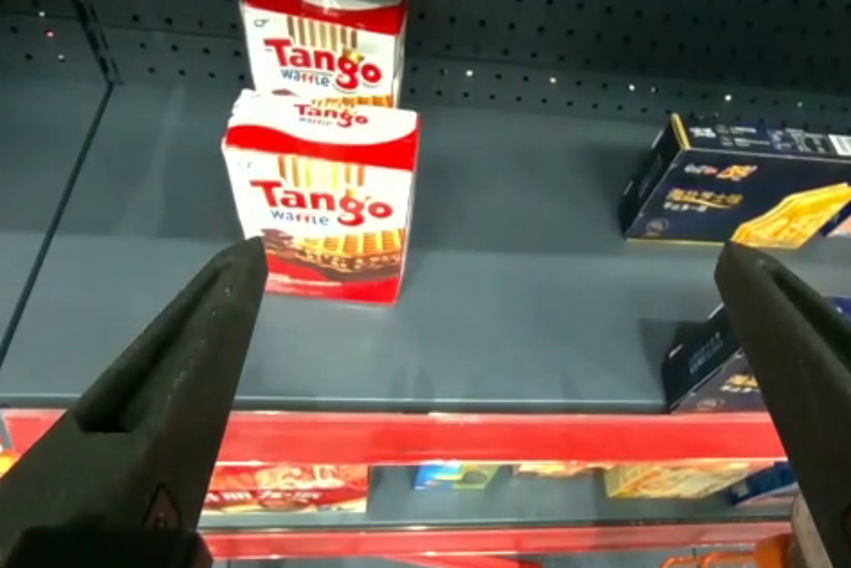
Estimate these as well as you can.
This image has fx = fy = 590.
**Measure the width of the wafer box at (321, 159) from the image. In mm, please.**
approx. 100 millimetres

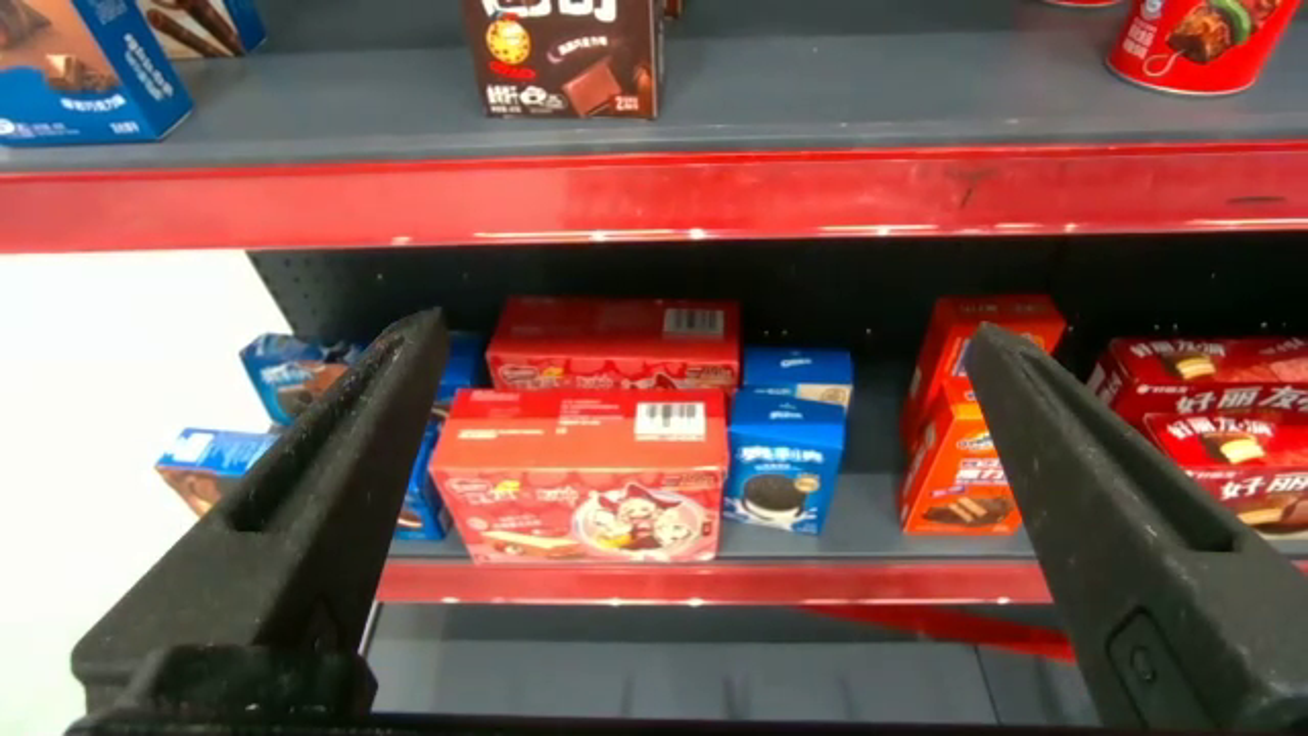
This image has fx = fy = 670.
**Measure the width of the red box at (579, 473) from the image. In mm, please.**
approx. 159 millimetres

